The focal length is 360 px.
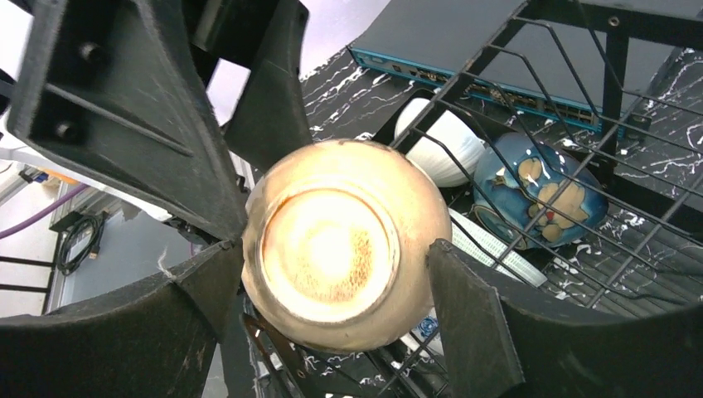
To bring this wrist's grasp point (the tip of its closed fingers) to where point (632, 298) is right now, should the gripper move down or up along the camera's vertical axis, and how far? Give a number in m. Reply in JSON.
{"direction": "down", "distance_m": 0.072}

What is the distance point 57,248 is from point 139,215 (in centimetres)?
30.6

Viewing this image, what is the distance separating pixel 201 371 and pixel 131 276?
724 mm

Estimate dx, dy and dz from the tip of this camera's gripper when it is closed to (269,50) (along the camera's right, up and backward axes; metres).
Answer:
(-0.041, 0.107, -0.062)

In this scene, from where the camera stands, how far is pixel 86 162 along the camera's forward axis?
5.07 inches

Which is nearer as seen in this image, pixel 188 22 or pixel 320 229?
pixel 320 229

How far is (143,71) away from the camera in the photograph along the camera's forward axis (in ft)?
0.405

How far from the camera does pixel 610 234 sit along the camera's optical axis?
36.5 cm

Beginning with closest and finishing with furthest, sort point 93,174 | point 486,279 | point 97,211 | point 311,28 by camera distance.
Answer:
point 486,279 < point 93,174 < point 311,28 < point 97,211

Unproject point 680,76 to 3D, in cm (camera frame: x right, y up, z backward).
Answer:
(37.4, 14.3, -40.5)

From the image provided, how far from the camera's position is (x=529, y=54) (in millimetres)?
460

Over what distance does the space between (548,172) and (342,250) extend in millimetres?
229

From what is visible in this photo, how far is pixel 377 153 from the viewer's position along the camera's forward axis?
155 millimetres

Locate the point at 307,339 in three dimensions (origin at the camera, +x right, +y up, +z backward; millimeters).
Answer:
(-18, -56, -147)

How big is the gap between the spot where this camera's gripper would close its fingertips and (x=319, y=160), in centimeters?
3.6

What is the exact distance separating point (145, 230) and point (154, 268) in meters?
0.117

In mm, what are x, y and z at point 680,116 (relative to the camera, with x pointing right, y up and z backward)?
(356, 94, -386)

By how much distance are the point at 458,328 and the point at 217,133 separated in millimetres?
103

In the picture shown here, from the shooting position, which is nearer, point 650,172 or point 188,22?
point 188,22

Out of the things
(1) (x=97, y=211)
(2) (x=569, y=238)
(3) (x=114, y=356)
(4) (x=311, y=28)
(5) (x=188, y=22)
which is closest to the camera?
(3) (x=114, y=356)

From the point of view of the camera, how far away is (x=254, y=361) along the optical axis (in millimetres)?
489

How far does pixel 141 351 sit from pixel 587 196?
0.322 m

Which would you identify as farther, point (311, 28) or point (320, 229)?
point (311, 28)

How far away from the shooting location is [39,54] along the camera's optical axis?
112 mm

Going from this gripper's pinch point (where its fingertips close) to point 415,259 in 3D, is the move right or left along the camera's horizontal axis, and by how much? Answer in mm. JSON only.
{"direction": "right", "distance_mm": 33}

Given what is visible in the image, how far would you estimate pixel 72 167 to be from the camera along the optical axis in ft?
0.413

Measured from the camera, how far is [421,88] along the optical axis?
58.1 centimetres
